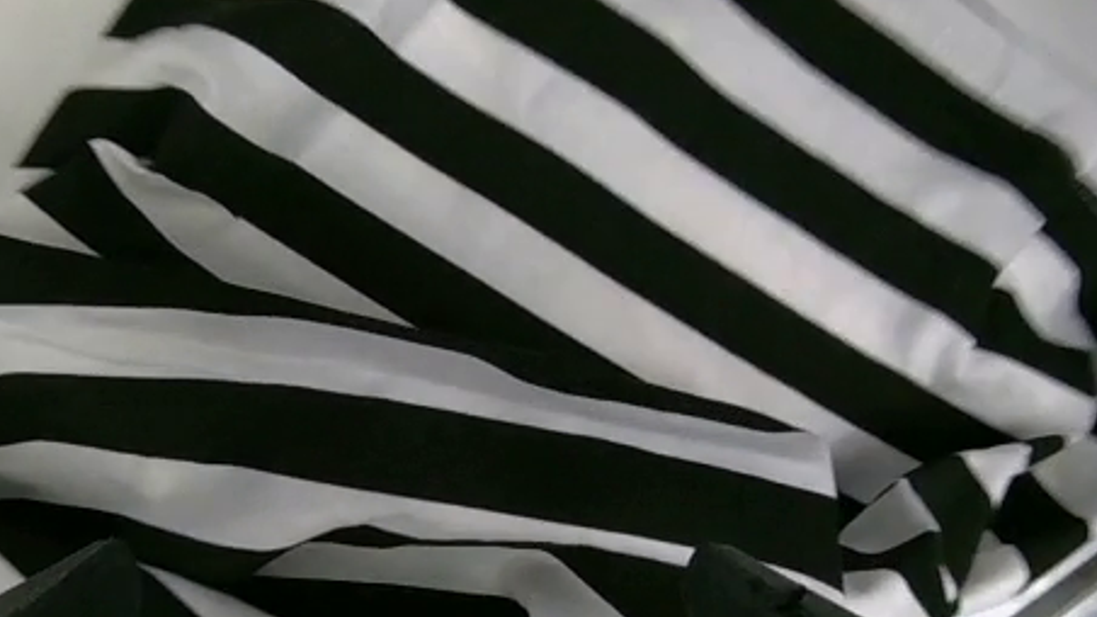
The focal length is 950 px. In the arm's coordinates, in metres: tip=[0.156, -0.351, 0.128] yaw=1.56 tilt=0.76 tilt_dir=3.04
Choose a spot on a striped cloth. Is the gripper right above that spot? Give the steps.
Striped cloth: at (501, 236)
Spot straight below the gripper: (399, 516)
Offset right in the picture ≈ 0.031 m
Offset up in the picture ≈ 0.066 m
Picture right, in the arm's axes = (cos(yaw), sin(yaw)) = (cos(1.56), sin(1.56)) = (0.011, 1.000)
Picture up, in the arm's axes = (-sin(yaw), cos(yaw)) = (-1.000, 0.011)
Move = offset right * picture right + offset up * picture up = 0.031 * (0.011, 1.000) + 0.066 * (-1.000, 0.011) = (-0.066, 0.032) m
New position = tip + move = (0.156, -0.351) + (-0.066, 0.032) = (0.090, -0.319) m
Length of the move = sqrt((-0.066)^2 + 0.032^2) = 0.073 m
Lined up (within 0.02 m)? 0.073 >= 0.02, so no
